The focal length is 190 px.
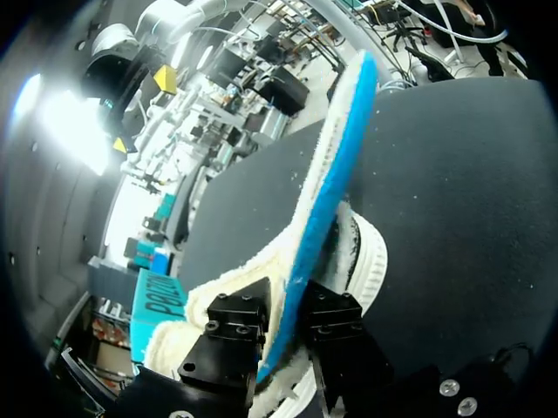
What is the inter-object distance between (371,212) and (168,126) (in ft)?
6.455

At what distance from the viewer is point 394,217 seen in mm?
130

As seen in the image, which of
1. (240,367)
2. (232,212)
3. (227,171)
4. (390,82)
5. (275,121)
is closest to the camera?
(240,367)

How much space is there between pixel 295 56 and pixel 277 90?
9.092 feet

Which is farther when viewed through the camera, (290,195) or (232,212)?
(232,212)

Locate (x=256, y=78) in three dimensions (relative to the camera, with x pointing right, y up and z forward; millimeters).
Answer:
(-357, 1736, 1871)

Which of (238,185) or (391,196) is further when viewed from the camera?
(238,185)

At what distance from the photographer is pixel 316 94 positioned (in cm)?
185.4

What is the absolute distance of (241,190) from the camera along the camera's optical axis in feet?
1.252

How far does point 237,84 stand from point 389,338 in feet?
7.722

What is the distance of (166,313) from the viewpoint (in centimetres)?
28.8

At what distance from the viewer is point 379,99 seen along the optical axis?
0.177m

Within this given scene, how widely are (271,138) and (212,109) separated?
0.771m

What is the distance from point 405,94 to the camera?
0.148m

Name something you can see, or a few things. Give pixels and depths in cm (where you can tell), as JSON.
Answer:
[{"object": "white shoe", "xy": [370, 262], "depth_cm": 12.4}, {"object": "black table", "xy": [454, 191]}, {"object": "blue-and-white insole", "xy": [336, 175]}]

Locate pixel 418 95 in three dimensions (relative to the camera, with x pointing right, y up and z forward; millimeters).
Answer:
(151, 135, 134)

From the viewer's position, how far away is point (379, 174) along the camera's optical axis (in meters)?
0.153

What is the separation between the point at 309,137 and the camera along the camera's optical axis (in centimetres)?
26.3
